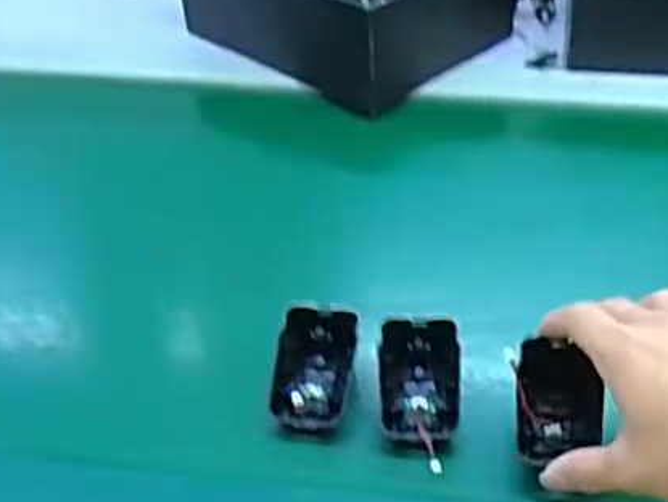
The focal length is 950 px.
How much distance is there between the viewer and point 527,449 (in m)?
0.470

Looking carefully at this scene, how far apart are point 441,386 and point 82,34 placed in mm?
605

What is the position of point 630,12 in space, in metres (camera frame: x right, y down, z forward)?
(0.225, -0.179, 0.731)

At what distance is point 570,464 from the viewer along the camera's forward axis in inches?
17.19

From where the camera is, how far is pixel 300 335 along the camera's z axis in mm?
528

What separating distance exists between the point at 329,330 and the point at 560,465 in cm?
15.2

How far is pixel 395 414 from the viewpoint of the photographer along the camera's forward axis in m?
0.501

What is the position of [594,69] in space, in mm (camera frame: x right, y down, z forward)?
(209, -143, 767)

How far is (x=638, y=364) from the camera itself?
0.398 metres

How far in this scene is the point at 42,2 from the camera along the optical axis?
38.26 inches

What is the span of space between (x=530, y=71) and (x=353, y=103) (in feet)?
0.525

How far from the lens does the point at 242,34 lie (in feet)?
2.658

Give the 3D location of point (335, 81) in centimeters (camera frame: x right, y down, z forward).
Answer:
(0.2, -12.8, 74.9)

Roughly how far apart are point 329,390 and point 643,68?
39.9 centimetres

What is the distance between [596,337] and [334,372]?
160mm

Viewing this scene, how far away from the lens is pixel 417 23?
0.748 m

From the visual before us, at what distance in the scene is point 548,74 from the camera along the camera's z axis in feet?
2.628
